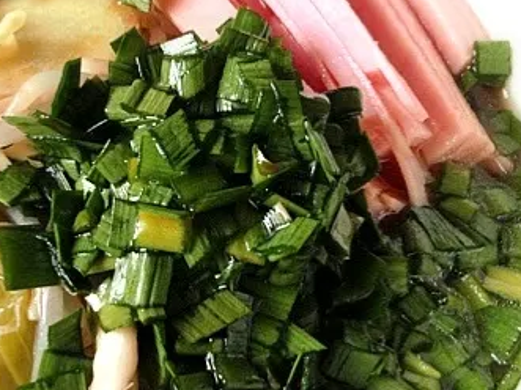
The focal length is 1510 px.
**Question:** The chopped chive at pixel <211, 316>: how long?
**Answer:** That's around 1.3 cm.

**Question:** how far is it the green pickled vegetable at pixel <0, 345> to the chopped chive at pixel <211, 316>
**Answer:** It's about 4.2 cm.

